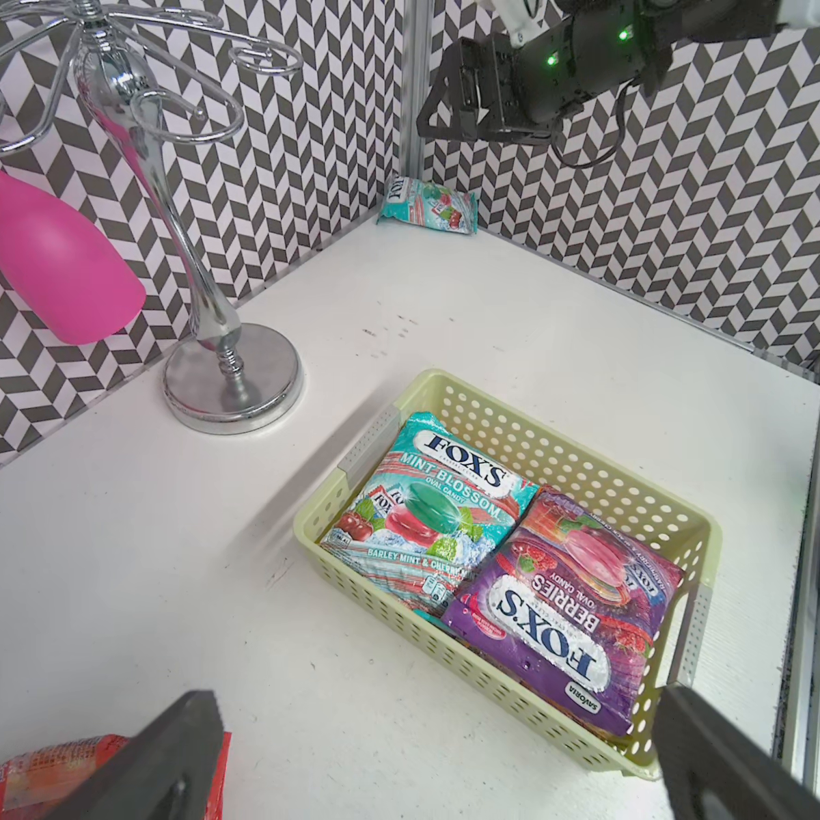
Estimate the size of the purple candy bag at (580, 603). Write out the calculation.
Actual span ≈ 13.7 cm
Edges: (528, 684), (624, 536)
Span in the image = sqrt((624 - 528)^2 + (684 - 536)^2) = 176 px
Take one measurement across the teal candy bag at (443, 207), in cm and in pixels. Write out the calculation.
Actual span ≈ 14.3 cm
Edges: (387, 196), (477, 215)
Span in the image = sqrt((477 - 387)^2 + (215 - 196)^2) = 92 px
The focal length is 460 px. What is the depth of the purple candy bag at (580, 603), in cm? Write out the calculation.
Distance from the camera = focal length * actual span / span in the image = 460 * 13.7 / 176 = 35.8 cm
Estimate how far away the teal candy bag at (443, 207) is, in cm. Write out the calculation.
Distance from the camera = focal length * actual span / span in the image = 460 * 14.3 / 92 = 71.5 cm
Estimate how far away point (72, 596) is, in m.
0.384
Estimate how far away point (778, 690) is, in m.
0.388
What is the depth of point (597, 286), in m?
0.678
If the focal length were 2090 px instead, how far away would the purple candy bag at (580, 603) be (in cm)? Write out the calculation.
Distance from the camera = focal length * actual span / span in the image = 2090 * 13.7 / 176 = 162.7 cm
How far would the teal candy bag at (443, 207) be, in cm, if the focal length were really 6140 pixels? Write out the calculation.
Distance from the camera = focal length * actual span / span in the image = 6140 * 14.3 / 92 = 954.4 cm
